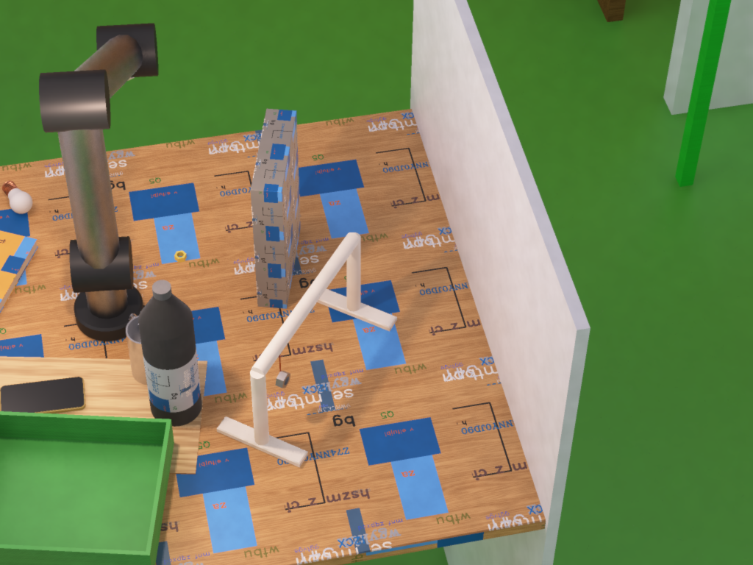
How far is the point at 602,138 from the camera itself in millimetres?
4833

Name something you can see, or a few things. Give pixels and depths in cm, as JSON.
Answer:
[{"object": "bulb", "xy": [17, 198], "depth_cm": 330.2}, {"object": "nut", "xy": [282, 379], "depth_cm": 293.1}]

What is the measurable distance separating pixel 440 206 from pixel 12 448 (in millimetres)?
930

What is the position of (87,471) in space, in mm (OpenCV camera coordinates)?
(-479, 314, 2940)

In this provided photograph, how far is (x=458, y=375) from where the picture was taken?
308.8 cm

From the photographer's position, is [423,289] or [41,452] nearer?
[41,452]

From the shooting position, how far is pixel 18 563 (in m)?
2.80

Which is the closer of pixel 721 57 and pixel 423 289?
pixel 423 289

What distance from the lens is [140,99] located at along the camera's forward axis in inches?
193.55

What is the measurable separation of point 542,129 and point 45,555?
2.45 metres

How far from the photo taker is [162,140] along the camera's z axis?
4812mm

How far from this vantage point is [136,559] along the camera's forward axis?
277.3 cm

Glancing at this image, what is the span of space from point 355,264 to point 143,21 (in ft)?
7.47

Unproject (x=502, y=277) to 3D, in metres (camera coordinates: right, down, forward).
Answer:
(0.209, -0.008, 2.938)

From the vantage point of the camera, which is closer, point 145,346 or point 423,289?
point 145,346

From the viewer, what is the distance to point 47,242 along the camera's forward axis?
10.775ft

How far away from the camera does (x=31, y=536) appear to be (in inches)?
112.42

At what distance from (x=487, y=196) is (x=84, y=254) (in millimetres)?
688
